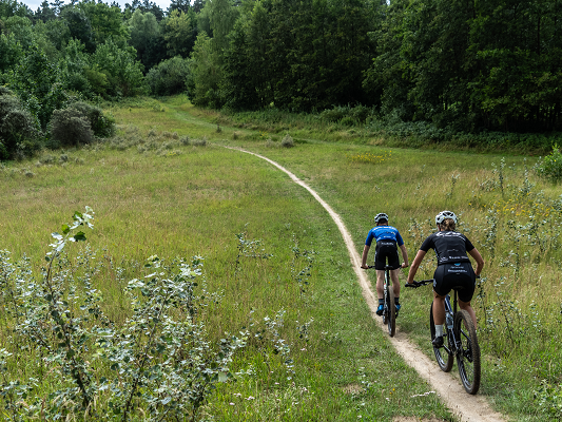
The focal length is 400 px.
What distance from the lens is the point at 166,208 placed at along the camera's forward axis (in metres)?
16.5

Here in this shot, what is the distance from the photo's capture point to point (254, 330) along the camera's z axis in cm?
690

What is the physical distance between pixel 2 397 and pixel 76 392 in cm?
164

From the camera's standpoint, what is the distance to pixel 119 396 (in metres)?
3.57

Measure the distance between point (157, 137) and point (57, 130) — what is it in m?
8.02

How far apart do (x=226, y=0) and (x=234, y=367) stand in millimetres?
67997

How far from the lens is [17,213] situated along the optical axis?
15443 millimetres

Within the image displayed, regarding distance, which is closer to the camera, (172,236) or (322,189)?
(172,236)

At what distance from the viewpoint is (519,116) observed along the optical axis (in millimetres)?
28350

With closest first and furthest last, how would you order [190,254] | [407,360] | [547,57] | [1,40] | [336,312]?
[407,360] → [336,312] → [190,254] → [547,57] → [1,40]

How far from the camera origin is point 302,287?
8.56 meters

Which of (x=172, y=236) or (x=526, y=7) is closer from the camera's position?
(x=172, y=236)

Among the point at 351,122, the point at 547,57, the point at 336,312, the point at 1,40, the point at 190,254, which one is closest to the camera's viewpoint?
the point at 336,312

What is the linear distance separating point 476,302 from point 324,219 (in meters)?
7.86

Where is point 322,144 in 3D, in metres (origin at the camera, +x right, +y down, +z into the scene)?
(3.49, -5.66, 33.91)

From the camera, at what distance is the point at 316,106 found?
45.4 meters

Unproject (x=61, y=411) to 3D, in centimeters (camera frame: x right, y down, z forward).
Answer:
(-191, 175, 356)

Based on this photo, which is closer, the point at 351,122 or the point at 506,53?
the point at 506,53

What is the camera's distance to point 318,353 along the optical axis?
6.32 metres

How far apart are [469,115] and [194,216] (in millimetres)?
23825

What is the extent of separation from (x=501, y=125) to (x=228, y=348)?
31134 mm

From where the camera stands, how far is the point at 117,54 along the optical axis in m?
74.7

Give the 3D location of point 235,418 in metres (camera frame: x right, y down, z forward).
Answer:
(-0.48, 2.22, 4.32)
